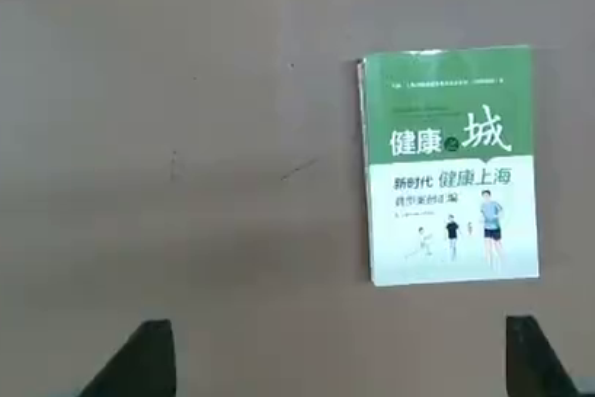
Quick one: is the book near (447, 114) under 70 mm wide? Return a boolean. false
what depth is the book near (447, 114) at The range from the camera to the book near (447, 114) is 574 mm.
